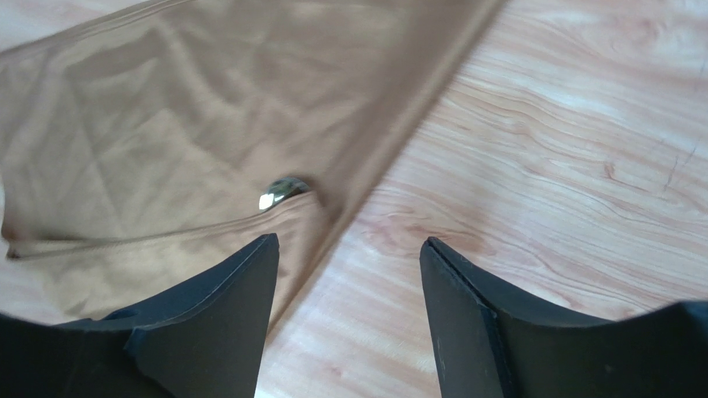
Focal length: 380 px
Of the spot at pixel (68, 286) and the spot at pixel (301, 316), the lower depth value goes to the spot at pixel (301, 316).
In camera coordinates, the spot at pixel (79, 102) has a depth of 29 centimetres.
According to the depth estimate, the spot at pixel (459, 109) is 23 centimetres from the camera.
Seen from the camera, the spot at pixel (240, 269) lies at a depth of 10 centimetres.
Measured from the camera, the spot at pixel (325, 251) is 25 centimetres away.
